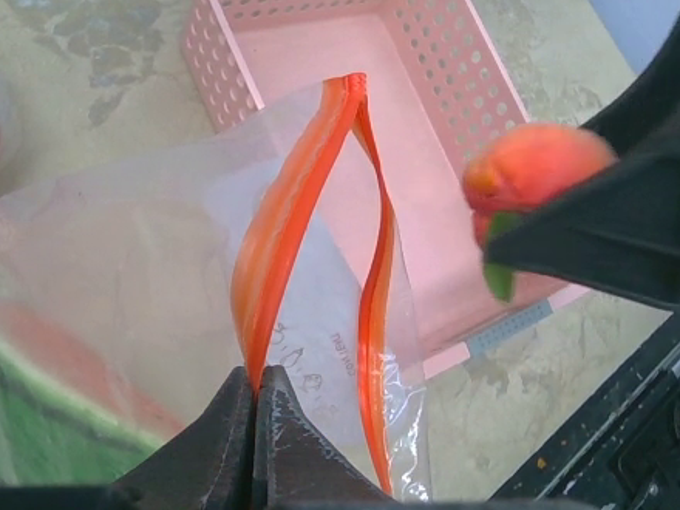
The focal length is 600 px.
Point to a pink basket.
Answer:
[238, 40]

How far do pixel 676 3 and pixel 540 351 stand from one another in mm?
433

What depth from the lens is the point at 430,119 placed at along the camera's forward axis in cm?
52.0

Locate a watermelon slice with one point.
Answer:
(53, 382)

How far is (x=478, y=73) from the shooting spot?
1.549ft

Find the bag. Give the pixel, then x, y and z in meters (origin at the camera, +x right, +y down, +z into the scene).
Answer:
[130,272], at (-0.130, 0.011, 0.364)

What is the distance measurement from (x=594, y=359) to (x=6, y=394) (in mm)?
460

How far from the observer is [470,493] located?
434 mm

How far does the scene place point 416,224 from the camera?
1.577ft

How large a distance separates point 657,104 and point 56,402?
32.2 centimetres

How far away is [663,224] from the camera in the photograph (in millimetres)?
242

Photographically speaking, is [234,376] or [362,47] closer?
[234,376]

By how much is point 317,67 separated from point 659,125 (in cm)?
26.3

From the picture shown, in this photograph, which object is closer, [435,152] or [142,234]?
[142,234]

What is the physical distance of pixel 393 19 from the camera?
51.9cm

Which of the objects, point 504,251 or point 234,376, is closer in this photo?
point 234,376

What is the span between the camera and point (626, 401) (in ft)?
1.762

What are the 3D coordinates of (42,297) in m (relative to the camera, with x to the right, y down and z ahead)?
(-0.171, 0.024, 0.331)

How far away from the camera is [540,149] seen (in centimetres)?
26.6

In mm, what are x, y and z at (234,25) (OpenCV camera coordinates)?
(-78, -169, 443)
